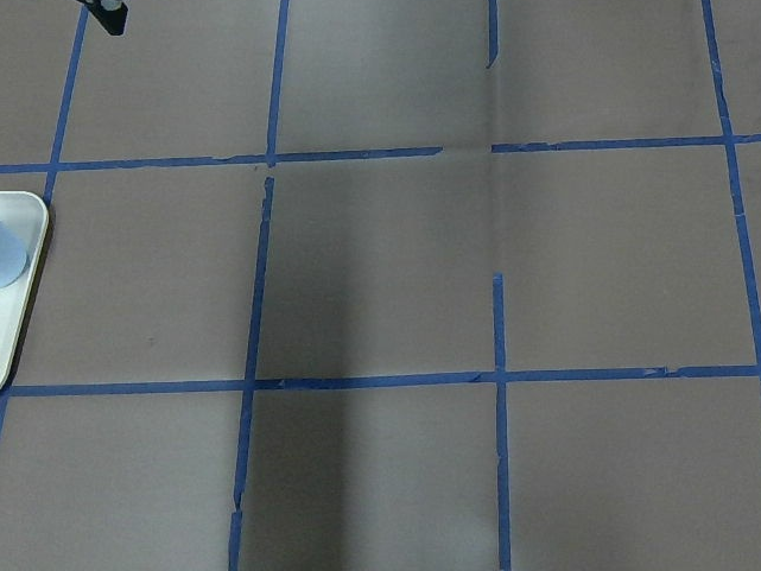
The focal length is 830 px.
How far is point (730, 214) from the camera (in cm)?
83.9
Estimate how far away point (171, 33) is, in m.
0.969
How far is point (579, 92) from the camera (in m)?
0.906
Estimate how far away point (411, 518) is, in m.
0.740
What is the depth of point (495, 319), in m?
0.805
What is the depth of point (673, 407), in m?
0.767
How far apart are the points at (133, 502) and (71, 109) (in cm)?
43.6
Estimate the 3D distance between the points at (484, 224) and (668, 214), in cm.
18.7
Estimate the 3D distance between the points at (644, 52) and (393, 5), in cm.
29.3
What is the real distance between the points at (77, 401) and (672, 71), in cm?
69.3
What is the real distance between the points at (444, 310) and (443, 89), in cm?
24.8
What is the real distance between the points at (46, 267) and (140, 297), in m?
0.112
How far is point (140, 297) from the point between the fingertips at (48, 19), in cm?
38.8
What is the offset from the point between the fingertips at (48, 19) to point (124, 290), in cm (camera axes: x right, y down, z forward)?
-8.4, 22.0, 31.0
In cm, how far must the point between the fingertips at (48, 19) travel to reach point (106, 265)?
39.8
